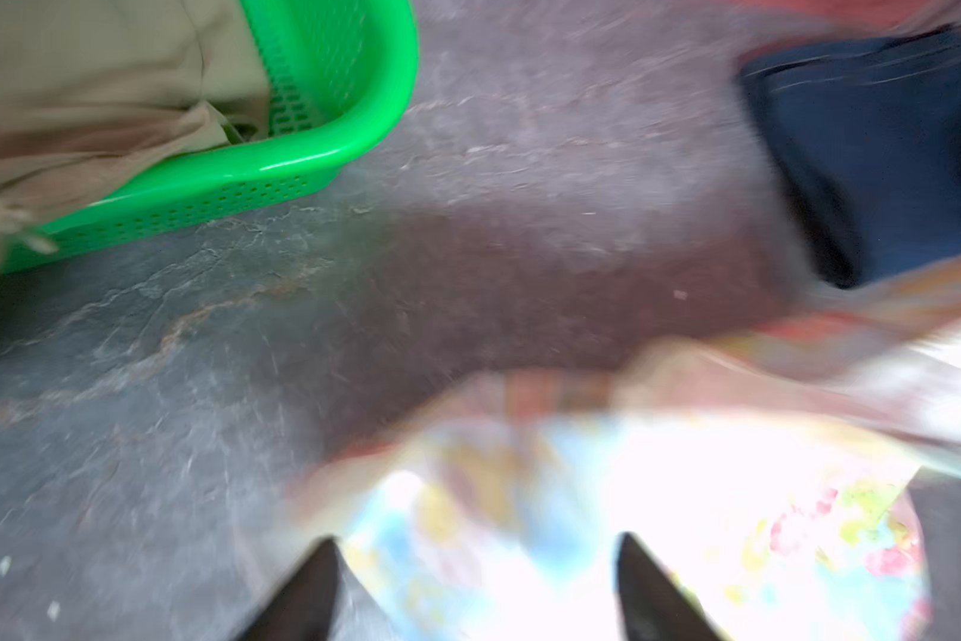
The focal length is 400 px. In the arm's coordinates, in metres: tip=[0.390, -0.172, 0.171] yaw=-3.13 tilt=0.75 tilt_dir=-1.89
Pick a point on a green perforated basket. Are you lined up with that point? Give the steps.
Green perforated basket: at (342, 65)
Where the gripper would land if it went straight down: (397, 484)
Gap right in the image ≈ -0.045 m
Gap up in the image ≈ 0.216 m
Image right, in the arm's axes = (cos(yaw), sin(yaw)) = (cos(-3.13), sin(-3.13)) = (-1.000, -0.012)
Image up, in the arm's axes = (-sin(yaw), cos(yaw)) = (0.012, -1.000)
Move = gap right × image right + gap up × image up = -0.045 × (-1.000, -0.012) + 0.216 × (0.012, -1.000) = (0.048, -0.215) m
Target = tip + move = (0.390, -0.172) + (0.048, -0.215) = (0.438, -0.387) m
Length of the move = √(0.048² + (-0.215)²) = 0.220 m
Lined up (within 0.02 m)? 0.220 ≥ 0.02, so no
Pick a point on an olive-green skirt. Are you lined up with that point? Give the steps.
Olive-green skirt: at (64, 96)
Where the gripper would land if it went straight down: (397, 484)
Gap right in the image ≈ -0.183 m
Gap up in the image ≈ 0.189 m
Image right, in the arm's axes = (cos(yaw), sin(yaw)) = (cos(-3.13), sin(-3.13)) = (-1.000, -0.012)
Image up, in the arm's axes = (-sin(yaw), cos(yaw)) = (0.012, -1.000)
Move = gap right × image right + gap up × image up = -0.183 × (-1.000, -0.012) + 0.189 × (0.012, -1.000) = (0.185, -0.187) m
Target = tip + move = (0.390, -0.172) + (0.185, -0.187) = (0.575, -0.359) m
Length of the move = √(0.185² + (-0.187)²) = 0.263 m
Lined up (within 0.02 m)? 0.263 ≥ 0.02, so no
